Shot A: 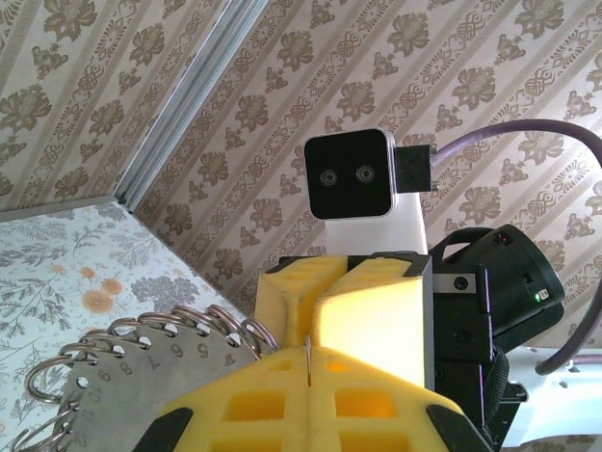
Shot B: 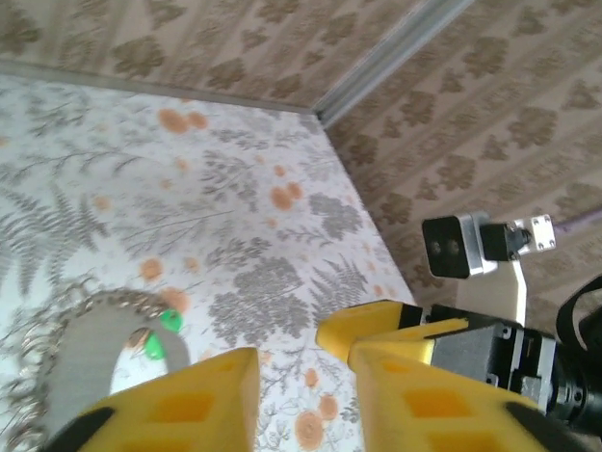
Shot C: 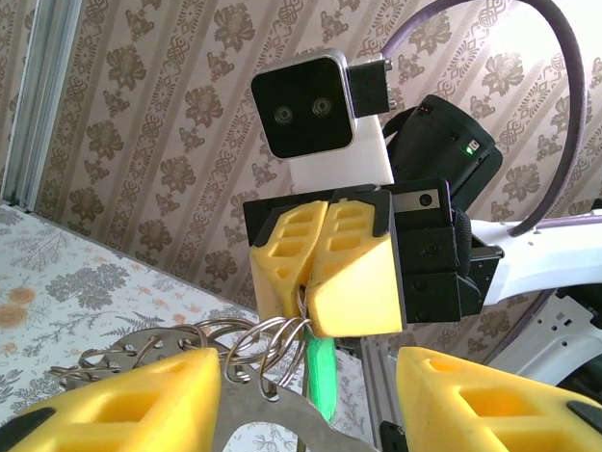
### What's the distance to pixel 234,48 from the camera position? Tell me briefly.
I'd estimate 60.9 centimetres.

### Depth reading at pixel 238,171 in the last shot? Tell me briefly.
68.3 centimetres or so.

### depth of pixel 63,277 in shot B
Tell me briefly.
31.5 centimetres.

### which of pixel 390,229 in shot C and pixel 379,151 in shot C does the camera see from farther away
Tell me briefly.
That's pixel 379,151 in shot C.

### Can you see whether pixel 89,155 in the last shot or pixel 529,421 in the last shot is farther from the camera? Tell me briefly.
Pixel 89,155 in the last shot is more distant.

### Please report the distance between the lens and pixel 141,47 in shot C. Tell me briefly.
Around 61.4 centimetres.

